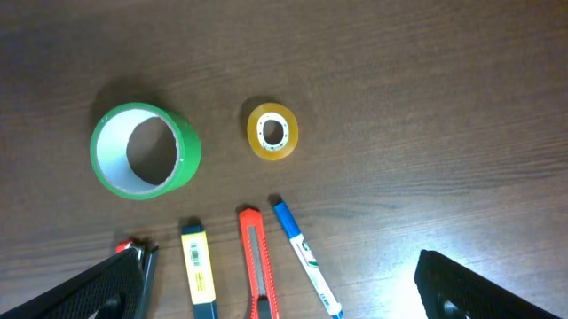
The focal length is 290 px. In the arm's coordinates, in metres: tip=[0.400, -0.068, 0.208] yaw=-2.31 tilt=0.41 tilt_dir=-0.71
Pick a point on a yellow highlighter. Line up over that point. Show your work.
Yellow highlighter: at (193, 238)
Spot straight below the gripper: (284, 188)
Gap right in the image ~ -0.094 m
Gap up in the image ~ -0.053 m
Image right, in the arm's axes = (cos(yaw), sin(yaw)) = (cos(-2.31), sin(-2.31)) = (-0.674, -0.739)
Image up, in the arm's axes = (-sin(yaw), cos(yaw)) = (0.739, -0.674)
Move = gap right * image right + gap up * image up = -0.094 * (-0.674, -0.739) + (-0.053) * (0.739, -0.674) = (0.024, 0.105) m
New position = tip + move = (0.400, -0.068) + (0.024, 0.105) = (0.424, 0.037) m
Length of the move = sqrt(0.024**2 + 0.105**2) = 0.108 m
Lined up already (within 0.02 m)? 0.108 >= 0.02, so no
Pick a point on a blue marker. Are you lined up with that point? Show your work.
Blue marker: at (285, 216)
Spot straight below the gripper: (284, 188)
Gap right in the image ~ 0.002 m
Gap up in the image ~ -0.028 m
Image right, in the arm's axes = (cos(yaw), sin(yaw)) = (cos(-2.31), sin(-2.31)) = (-0.674, -0.739)
Image up, in the arm's axes = (-sin(yaw), cos(yaw)) = (0.739, -0.674)
Move = gap right * image right + gap up * image up = 0.002 * (-0.674, -0.739) + (-0.028) * (0.739, -0.674) = (-0.022, 0.017) m
New position = tip + move = (0.400, -0.068) + (-0.022, 0.017) = (0.378, -0.051) m
Length of the move = sqrt((-0.022)**2 + 0.017**2) = 0.028 m
Lined up (within 0.02 m)? 0.028 >= 0.02, so no
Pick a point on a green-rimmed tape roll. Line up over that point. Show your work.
Green-rimmed tape roll: at (119, 122)
Spot straight below the gripper: (284, 188)
Gap right in the image ~ -0.160 m
Gap up in the image ~ 0.065 m
Image right, in the arm's axes = (cos(yaw), sin(yaw)) = (cos(-2.31), sin(-2.31)) = (-0.674, -0.739)
Image up, in the arm's axes = (-sin(yaw), cos(yaw)) = (0.739, -0.674)
Move = gap right * image right + gap up * image up = -0.160 * (-0.674, -0.739) + 0.065 * (0.739, -0.674) = (0.156, 0.074) m
New position = tip + move = (0.400, -0.068) + (0.156, 0.074) = (0.556, 0.006) m
Length of the move = sqrt(0.156**2 + 0.074**2) = 0.173 m
Lined up already (within 0.02 m)? 0.173 >= 0.02, so no
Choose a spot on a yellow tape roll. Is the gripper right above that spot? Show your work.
Yellow tape roll: at (271, 111)
Spot straight below the gripper: (284, 188)
Gap right in the image ~ -0.014 m
Gap up in the image ~ 0.079 m
Image right, in the arm's axes = (cos(yaw), sin(yaw)) = (cos(-2.31), sin(-2.31)) = (-0.674, -0.739)
Image up, in the arm's axes = (-sin(yaw), cos(yaw)) = (0.739, -0.674)
Move = gap right * image right + gap up * image up = -0.014 * (-0.674, -0.739) + 0.079 * (0.739, -0.674) = (0.068, -0.043) m
New position = tip + move = (0.400, -0.068) + (0.068, -0.043) = (0.468, -0.111) m
Length of the move = sqrt(0.068**2 + (-0.043)**2) = 0.080 m
Lined up (within 0.02 m)? 0.080 >= 0.02, so no
